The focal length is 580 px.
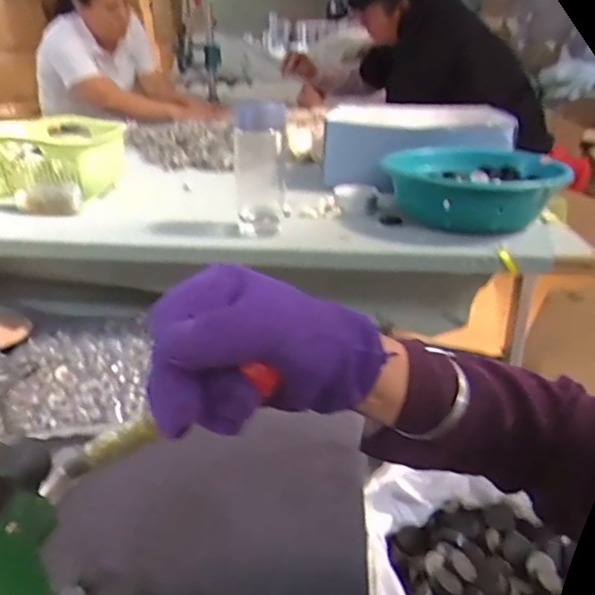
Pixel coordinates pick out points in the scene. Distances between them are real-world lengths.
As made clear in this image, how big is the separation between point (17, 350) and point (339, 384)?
658 mm

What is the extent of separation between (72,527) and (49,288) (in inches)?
21.77

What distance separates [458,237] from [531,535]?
378mm

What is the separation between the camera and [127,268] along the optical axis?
0.81 m

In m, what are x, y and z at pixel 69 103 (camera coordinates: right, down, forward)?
(-0.776, -0.660, 1.959)

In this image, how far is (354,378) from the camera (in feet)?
1.02

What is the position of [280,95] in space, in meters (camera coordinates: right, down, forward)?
(-0.077, -0.893, 2.545)

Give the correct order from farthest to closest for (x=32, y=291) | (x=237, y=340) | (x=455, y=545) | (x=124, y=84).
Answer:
(x=124, y=84) > (x=32, y=291) > (x=455, y=545) > (x=237, y=340)

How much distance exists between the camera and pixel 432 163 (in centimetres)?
93.4

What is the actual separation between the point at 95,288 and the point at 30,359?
7.78 inches

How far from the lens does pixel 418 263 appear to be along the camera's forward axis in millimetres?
738

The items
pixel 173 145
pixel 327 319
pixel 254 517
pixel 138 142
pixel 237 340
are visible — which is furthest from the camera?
pixel 138 142

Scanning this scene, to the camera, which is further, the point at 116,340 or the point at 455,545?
the point at 116,340

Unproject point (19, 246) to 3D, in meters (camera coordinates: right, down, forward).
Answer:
(-0.374, -0.068, 0.775)

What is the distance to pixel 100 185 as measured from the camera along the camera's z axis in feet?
3.26

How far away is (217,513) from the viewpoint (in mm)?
577

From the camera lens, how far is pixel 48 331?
0.86 metres

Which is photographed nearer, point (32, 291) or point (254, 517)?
point (254, 517)

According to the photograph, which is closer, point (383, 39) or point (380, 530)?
point (380, 530)

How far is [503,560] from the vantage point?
65.9 centimetres

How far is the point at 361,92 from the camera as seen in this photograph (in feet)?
6.15

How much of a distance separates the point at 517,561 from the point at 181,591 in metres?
0.38

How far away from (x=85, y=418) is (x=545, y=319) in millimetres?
753
